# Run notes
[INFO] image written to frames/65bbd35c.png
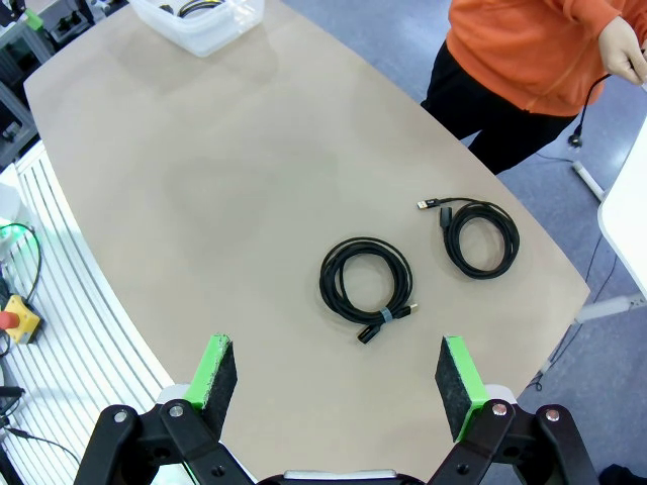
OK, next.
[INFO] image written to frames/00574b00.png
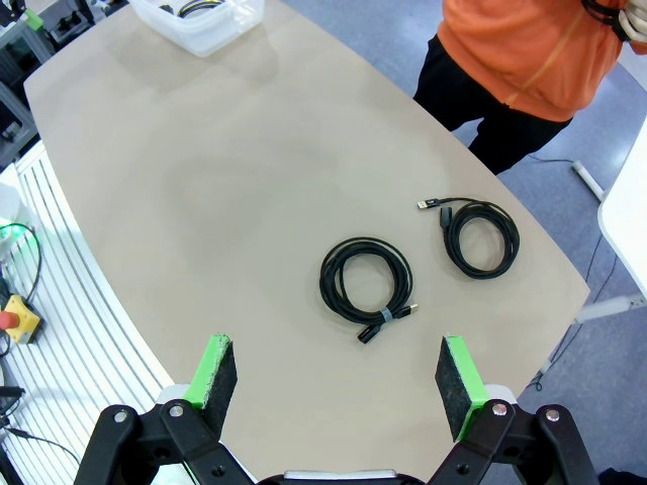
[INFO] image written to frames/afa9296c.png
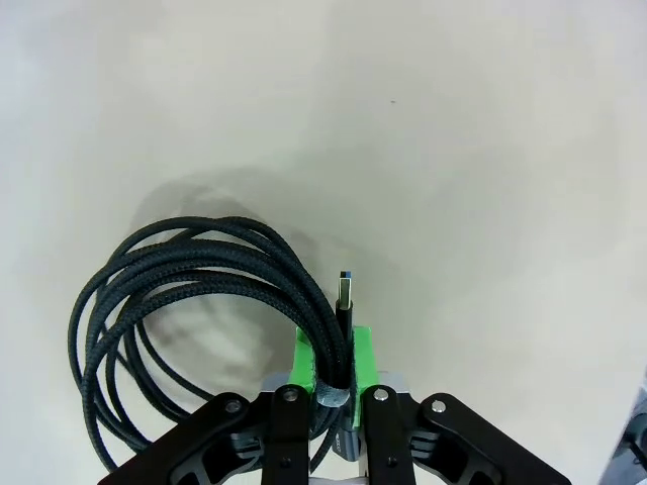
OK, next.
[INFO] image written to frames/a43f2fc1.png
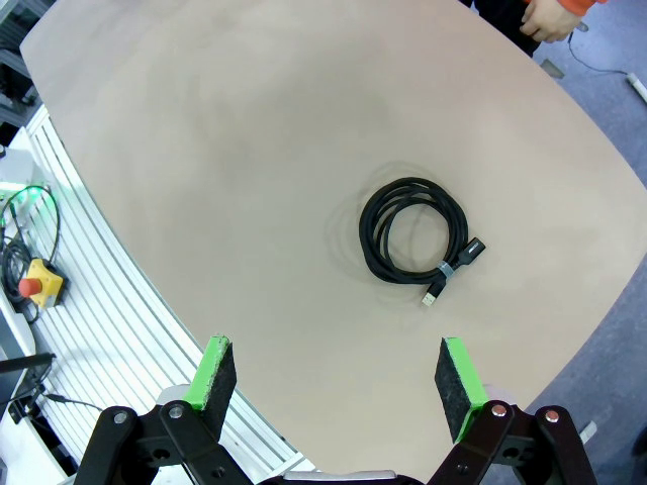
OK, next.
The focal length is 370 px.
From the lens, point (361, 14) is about 442 millimetres away.
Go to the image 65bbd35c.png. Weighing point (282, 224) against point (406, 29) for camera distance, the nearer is point (282, 224).
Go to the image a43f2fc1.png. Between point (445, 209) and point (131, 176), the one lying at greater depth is point (131, 176).
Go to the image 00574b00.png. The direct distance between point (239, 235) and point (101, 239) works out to 237 millimetres.
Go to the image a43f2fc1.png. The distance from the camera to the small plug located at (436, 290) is 395 millimetres.
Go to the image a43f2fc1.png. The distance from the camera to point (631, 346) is 1142 millimetres.
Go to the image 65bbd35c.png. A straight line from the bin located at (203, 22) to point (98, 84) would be 282 millimetres long.
